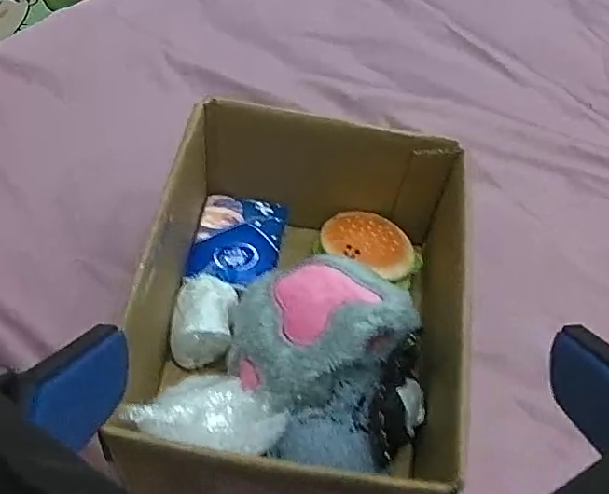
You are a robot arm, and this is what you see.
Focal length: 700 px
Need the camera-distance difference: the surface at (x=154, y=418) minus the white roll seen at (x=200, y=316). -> About -75 mm
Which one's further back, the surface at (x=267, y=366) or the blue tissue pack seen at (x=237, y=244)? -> The blue tissue pack seen at (x=237, y=244)
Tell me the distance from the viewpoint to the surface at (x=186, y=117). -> About 489 mm
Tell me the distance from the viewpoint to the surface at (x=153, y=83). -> About 501 mm
